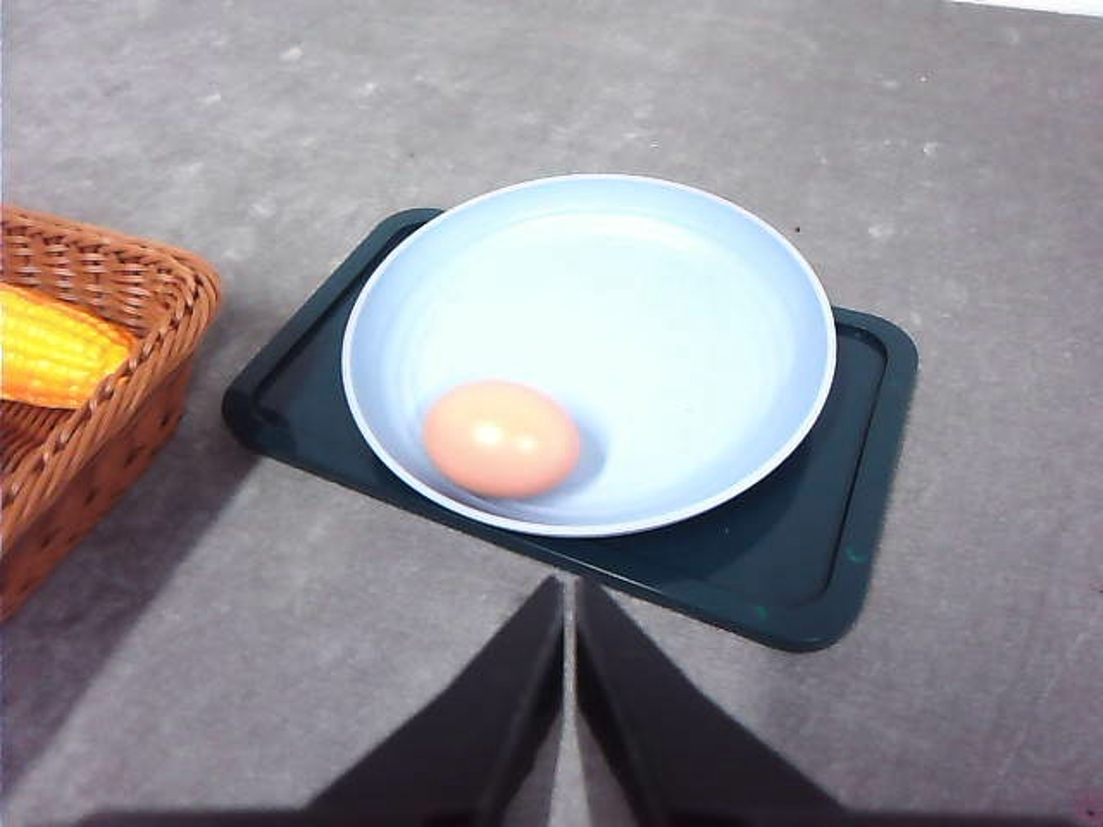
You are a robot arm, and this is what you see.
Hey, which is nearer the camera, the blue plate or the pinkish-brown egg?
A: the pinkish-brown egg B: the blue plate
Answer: A: the pinkish-brown egg
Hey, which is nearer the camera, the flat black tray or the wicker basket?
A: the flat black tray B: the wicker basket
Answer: A: the flat black tray
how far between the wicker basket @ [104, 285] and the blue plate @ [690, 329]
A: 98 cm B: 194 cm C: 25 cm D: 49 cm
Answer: C: 25 cm
